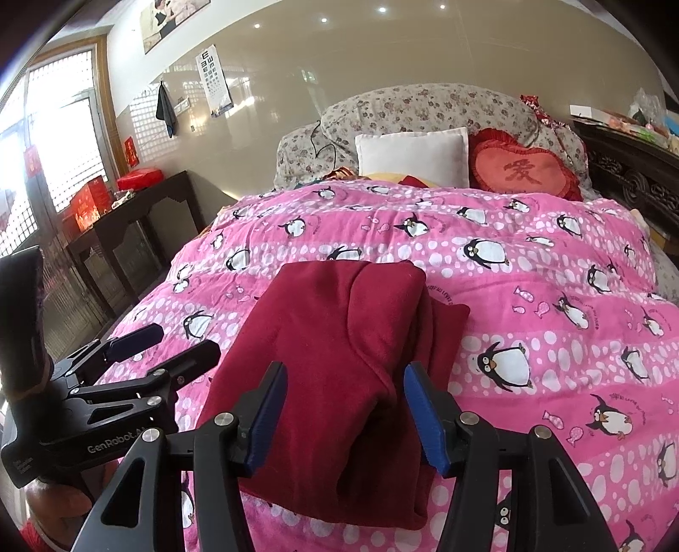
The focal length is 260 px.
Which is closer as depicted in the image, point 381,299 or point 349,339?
point 349,339

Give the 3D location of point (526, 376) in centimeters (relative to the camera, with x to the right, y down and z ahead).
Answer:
(16.5, 6.7, 18.5)

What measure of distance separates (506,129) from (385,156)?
1.646ft

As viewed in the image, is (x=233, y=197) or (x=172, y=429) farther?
(x=233, y=197)

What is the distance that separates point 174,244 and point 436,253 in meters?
2.383

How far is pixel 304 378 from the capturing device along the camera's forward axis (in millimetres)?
176

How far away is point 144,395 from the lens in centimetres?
9.5

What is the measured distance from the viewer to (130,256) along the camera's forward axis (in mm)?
1848

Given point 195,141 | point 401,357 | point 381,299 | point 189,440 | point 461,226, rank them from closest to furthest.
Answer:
point 189,440 → point 401,357 → point 381,299 → point 461,226 → point 195,141

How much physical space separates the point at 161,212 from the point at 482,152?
2318mm

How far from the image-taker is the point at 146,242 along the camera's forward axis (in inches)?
78.55

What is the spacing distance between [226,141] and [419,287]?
1.662 m

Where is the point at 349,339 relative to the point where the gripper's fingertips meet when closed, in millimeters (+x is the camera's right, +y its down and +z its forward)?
(5, -7, 69)

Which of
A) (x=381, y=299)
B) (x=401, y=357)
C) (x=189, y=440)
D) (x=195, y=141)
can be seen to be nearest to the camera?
(x=189, y=440)

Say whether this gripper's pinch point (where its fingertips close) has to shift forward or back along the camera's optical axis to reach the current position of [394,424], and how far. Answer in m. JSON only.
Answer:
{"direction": "forward", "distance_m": 0.022}

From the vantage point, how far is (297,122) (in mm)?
1115

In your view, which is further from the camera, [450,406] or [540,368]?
[540,368]

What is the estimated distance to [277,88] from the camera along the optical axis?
1.019 metres

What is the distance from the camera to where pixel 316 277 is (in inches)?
11.00

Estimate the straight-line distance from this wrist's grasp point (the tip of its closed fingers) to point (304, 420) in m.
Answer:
0.049

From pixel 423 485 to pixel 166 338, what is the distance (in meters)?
0.369

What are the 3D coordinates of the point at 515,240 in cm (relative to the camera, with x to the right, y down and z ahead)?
(24.7, -8.6, 30.4)

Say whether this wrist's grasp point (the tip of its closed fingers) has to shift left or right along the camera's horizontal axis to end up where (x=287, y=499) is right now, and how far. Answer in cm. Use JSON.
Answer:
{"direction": "left", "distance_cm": 3.2}

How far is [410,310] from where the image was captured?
211mm

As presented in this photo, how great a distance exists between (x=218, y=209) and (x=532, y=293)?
1.930m

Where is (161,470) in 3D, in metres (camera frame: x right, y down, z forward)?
(-0.048, 0.045, 0.047)

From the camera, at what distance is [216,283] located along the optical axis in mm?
398
